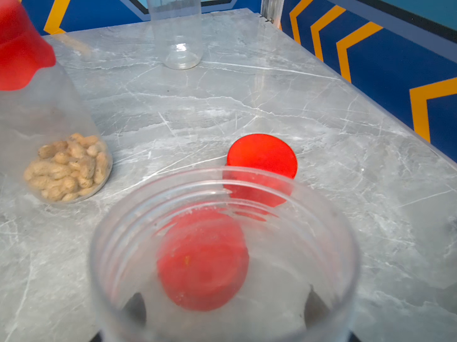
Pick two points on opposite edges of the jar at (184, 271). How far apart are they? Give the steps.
Actual span ≈ 21.2 cm
Edges: (89, 271), (358, 271)
Apparent span = 358 - 89 = 269 px
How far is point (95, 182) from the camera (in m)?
0.198
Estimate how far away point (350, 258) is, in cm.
17.5
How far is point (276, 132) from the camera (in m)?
0.260
